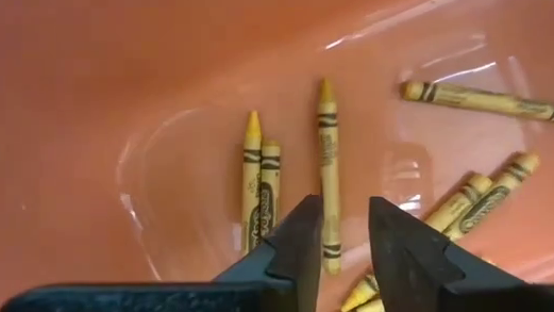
If a perception system reported the yellow crayon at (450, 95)'s side relative to the gripper in the camera view with left and right swapped by a bug, which side would it report, left or right?
left
In the camera's view, shifting the gripper which way, right or left, would narrow the sideways gap to the yellow crayon?
right
